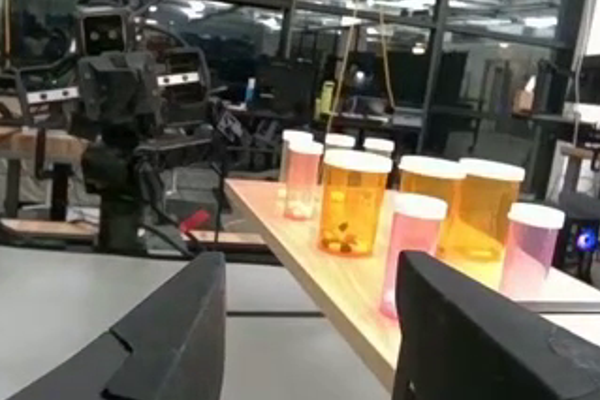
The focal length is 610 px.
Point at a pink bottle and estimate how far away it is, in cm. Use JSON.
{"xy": [536, 220], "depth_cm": 31.2}
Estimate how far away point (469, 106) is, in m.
4.91
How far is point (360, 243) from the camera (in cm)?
40.8
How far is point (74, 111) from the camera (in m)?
0.60
